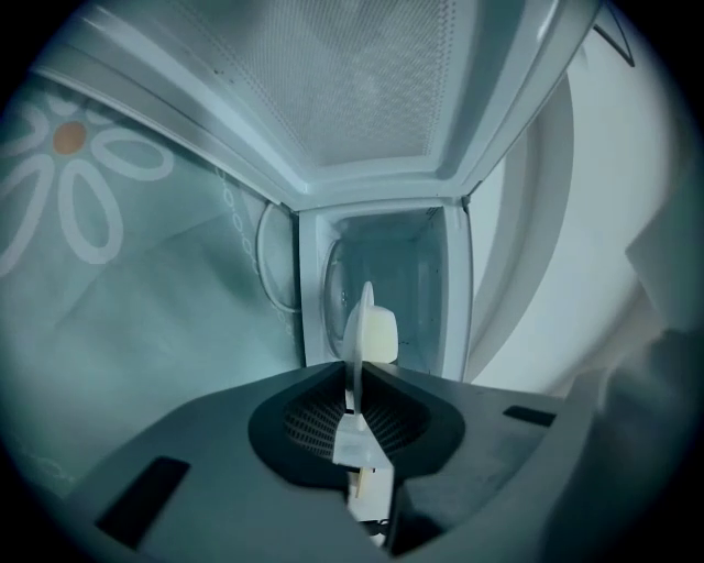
Estimate how far from the lens the spot at pixel x=497, y=272 is. Answer in mm. No need to be exact. Return JSON. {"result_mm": 612}
In three-dimensional space, how far apart are the spot at pixel x=245, y=335 and the spot at pixel x=294, y=322? Answer in mm. No need to be exact. Return JSON. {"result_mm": 95}
Tell me the distance from the viewpoint to the spot at pixel x=479, y=338. Answer in mm. No need to be exact. Return JSON. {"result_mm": 881}
What's the straight distance from the spot at pixel x=215, y=302 over to the spot at pixel x=479, y=338? Answer in mm. No need to be exact. Return JSON. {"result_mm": 1248}
closer one? the spot at pixel x=328, y=238 / the spot at pixel x=245, y=335
Return JSON. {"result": "spot at pixel x=245, y=335"}
Work out which of the spot at pixel x=215, y=302 and the spot at pixel x=294, y=322 is closer to the camera. Return JSON. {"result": "spot at pixel x=215, y=302"}
Is the spot at pixel x=381, y=410 less than 160 millimetres out from the lens? Return JSON. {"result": true}
